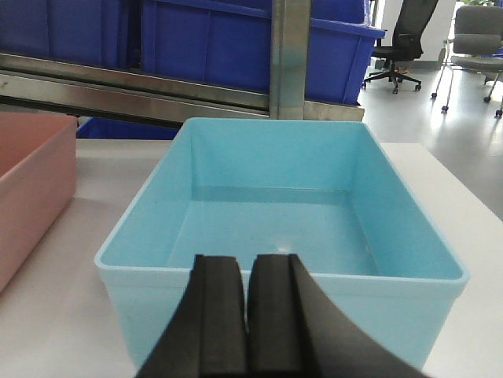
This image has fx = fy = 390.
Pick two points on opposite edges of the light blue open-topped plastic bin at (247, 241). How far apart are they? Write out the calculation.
Real size ≈ 23.4 cm
Endpoints: (105, 241), (445, 243)
Size in the image = √((445 − 105)² + (243 − 241)²) = 340 px
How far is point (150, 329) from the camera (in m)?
0.276
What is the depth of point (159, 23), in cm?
72.3
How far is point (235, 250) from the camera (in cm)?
43.4
